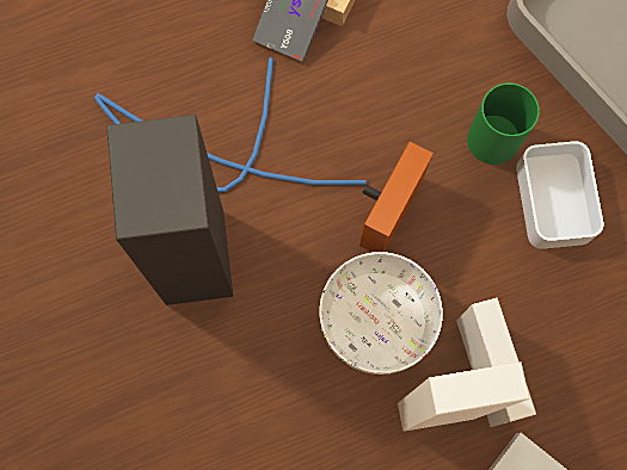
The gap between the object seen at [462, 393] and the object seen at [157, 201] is 18.9 cm.
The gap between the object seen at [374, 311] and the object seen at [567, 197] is 11.8 cm.
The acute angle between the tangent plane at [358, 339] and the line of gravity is 90 degrees.
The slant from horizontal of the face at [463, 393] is 0 degrees.
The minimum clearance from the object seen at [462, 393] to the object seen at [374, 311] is 2.5 cm.
